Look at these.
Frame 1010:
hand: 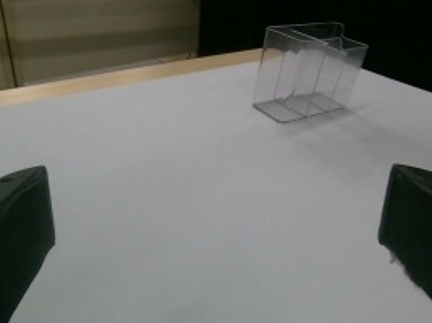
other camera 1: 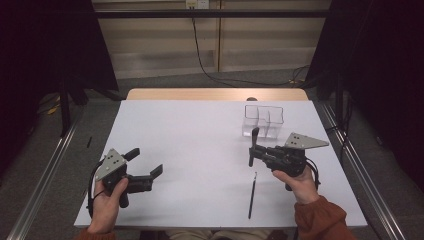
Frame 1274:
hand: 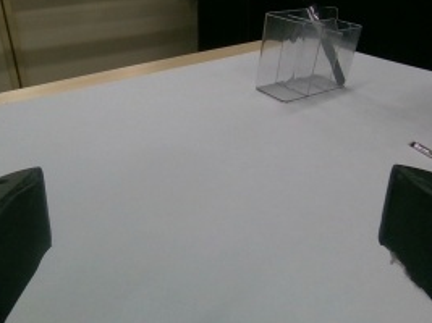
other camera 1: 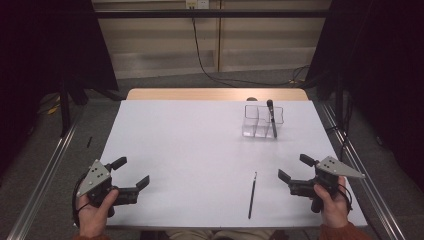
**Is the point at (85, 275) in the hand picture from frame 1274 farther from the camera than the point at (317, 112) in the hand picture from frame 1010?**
nope

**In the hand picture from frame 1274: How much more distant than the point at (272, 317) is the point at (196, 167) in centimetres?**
around 12.0 centimetres

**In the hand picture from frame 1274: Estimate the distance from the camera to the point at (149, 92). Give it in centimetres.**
around 45.8 centimetres

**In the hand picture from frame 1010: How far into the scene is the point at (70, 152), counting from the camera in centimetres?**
around 32.2 centimetres

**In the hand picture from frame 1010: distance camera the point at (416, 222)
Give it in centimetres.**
around 8.4 centimetres

